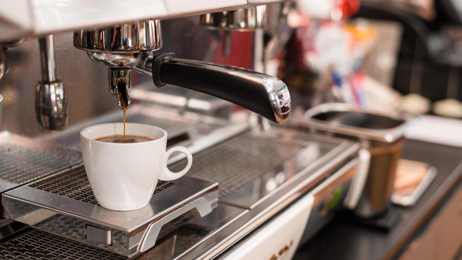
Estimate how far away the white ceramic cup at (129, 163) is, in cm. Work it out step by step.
Edges: (83, 163), (192, 163)
Real span ~ 9.8 cm
Span in pixels = 192 - 83 = 109 px
Focal length ~ 1070 px
Depth = focal length * real span / span in pixels = 1070 * 9.8 / 109 = 96.2 cm
